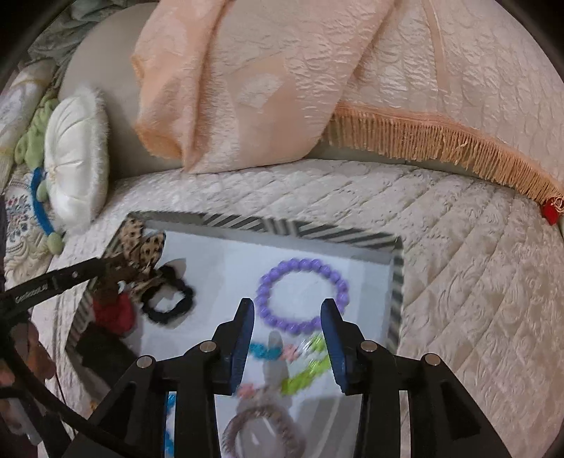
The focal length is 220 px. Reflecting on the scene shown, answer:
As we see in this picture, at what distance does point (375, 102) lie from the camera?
16.2 cm

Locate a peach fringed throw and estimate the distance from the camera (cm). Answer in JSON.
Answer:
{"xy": [282, 81], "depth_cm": 17.5}

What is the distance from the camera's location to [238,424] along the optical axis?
0.117m

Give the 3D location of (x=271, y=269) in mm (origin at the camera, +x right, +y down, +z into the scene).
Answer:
(-10, 16, 181)

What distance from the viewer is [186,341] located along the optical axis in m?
0.165

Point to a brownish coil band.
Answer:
(263, 433)

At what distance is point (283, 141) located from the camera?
0.237 m

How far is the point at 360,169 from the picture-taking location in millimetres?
236

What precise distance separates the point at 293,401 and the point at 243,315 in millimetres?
80

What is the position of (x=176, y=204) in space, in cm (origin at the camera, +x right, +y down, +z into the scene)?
(-15.7, -6.7, 28.8)

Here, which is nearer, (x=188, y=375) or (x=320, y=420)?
(x=188, y=375)

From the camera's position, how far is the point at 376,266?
0.164 meters

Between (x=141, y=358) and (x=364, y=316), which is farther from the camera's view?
(x=364, y=316)

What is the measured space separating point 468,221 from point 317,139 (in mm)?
189

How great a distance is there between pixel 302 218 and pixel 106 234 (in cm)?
37.5

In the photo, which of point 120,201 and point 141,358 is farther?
point 120,201

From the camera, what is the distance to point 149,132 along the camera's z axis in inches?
10.09

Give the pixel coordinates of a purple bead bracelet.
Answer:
(303, 296)

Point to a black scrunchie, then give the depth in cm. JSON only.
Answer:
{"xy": [169, 303], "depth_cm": 19.1}

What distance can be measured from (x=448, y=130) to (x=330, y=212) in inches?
6.54

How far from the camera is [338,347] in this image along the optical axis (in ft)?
0.274
